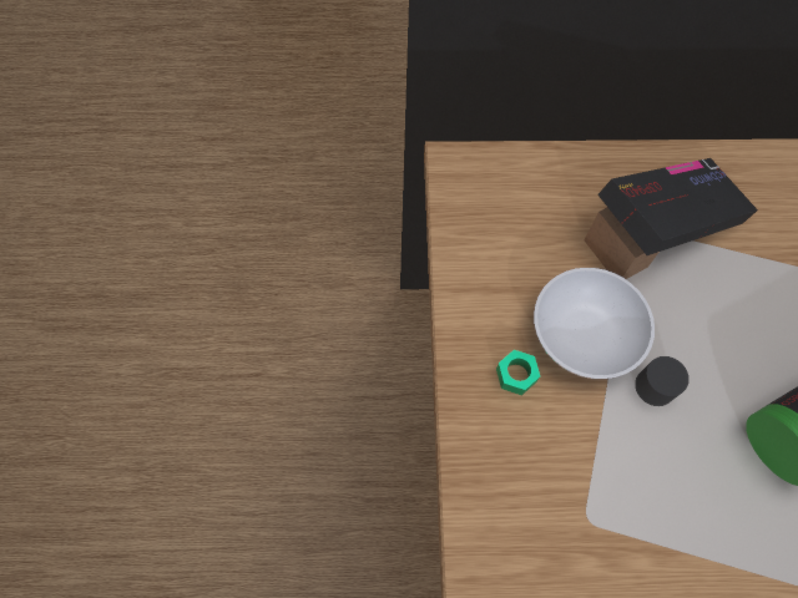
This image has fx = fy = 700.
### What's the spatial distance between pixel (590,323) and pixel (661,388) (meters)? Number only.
0.09

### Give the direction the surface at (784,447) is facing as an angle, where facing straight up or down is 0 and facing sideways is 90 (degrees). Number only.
90

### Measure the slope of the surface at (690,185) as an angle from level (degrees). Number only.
26

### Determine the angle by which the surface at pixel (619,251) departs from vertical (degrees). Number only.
0

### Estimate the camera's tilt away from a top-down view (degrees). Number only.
24

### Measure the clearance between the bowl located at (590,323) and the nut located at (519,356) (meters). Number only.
0.01

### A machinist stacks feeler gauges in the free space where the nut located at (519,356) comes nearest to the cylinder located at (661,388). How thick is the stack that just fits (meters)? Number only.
0.09

